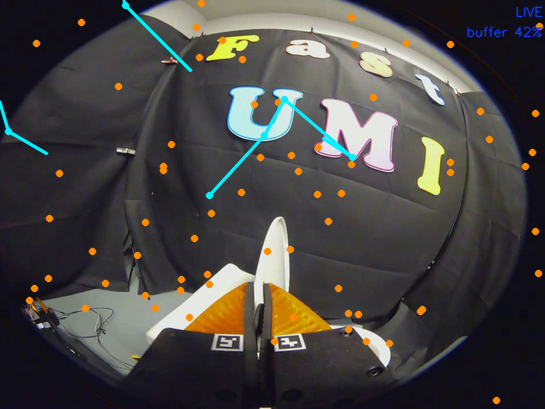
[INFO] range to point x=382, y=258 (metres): 0.772
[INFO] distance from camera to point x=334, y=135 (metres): 0.704
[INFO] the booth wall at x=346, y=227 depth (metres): 0.783
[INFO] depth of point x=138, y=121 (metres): 0.700
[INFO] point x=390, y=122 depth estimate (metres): 0.621
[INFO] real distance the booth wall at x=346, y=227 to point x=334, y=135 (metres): 0.471
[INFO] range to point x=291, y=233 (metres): 0.850
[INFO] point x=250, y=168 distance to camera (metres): 0.811
